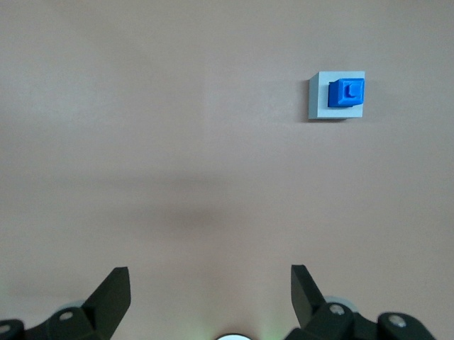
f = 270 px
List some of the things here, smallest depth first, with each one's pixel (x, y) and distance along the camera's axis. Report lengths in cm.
blue plastic brick: [343, 93]; 50.3 cm
light blue block: [318, 108]; 55.5 cm

